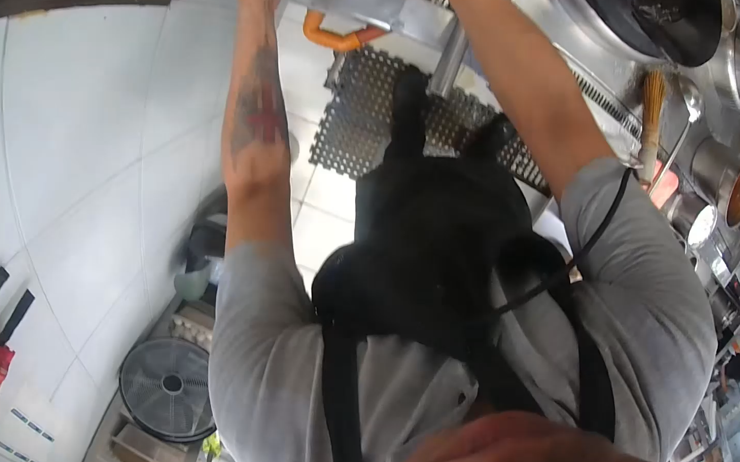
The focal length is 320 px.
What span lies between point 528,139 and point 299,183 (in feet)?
4.32

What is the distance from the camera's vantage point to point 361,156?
4.618 feet

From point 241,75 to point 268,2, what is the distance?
0.338 ft

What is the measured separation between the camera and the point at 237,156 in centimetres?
33.9

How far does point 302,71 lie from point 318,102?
0.16m

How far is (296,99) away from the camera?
129.2 centimetres

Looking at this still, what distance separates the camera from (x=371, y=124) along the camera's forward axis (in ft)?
4.33

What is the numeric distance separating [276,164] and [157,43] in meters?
0.49

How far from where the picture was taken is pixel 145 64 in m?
0.48

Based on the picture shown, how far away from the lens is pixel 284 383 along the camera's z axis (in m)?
0.21

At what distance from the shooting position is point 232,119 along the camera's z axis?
330 mm

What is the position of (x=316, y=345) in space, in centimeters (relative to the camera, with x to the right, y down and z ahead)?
(-4.2, 9.2, 23.7)

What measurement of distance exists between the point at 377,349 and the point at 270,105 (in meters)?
0.30

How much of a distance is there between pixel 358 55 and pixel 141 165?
36.93 inches

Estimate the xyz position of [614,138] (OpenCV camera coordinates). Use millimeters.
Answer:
(520, -186, 495)

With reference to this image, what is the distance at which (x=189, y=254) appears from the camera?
3.823 feet

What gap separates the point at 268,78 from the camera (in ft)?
1.11

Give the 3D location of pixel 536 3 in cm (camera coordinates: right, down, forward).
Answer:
(35.7, -47.2, 46.4)
